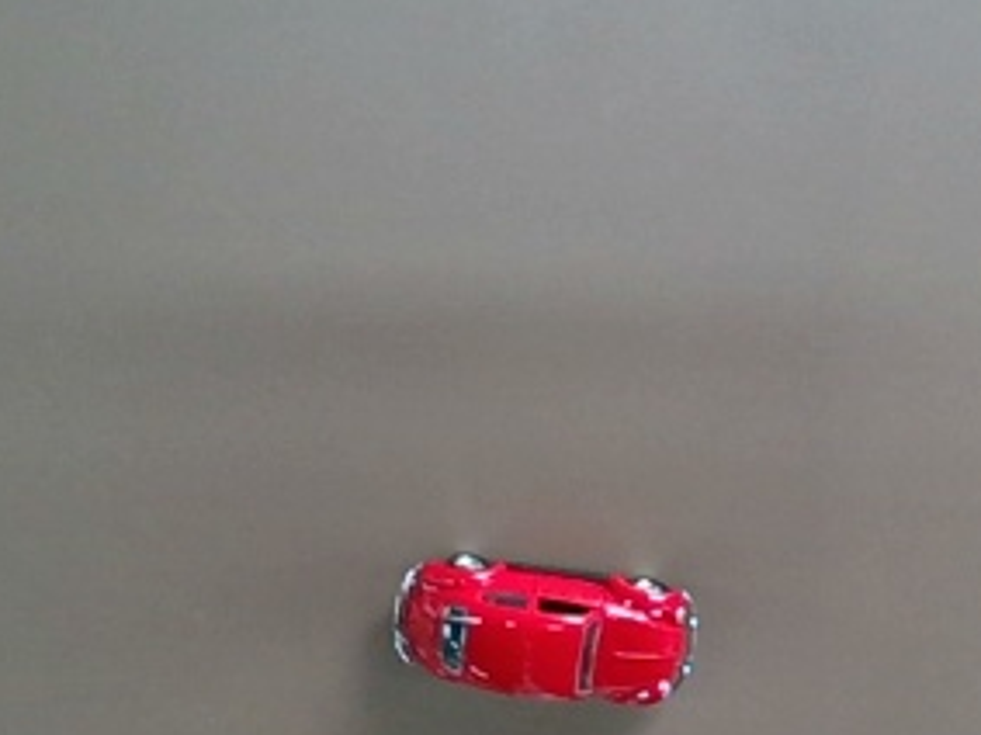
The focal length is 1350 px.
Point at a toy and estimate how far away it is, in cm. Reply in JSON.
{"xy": [545, 629], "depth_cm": 46.5}
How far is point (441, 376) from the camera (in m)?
0.49
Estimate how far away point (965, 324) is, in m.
0.48
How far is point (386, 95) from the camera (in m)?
0.46
